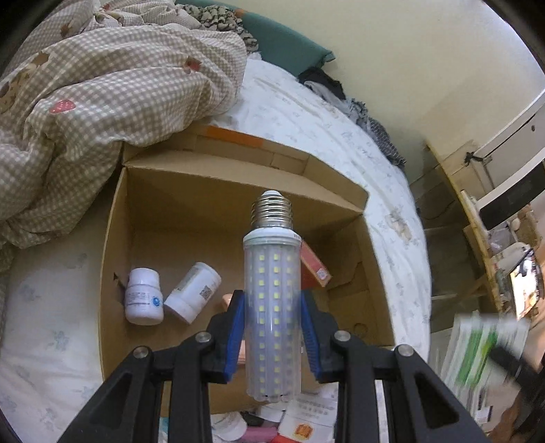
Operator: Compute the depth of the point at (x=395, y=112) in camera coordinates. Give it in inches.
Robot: About 32.7 in.
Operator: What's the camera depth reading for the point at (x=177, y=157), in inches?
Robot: About 9.1 in.
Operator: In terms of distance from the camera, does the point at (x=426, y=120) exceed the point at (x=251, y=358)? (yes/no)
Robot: Yes.
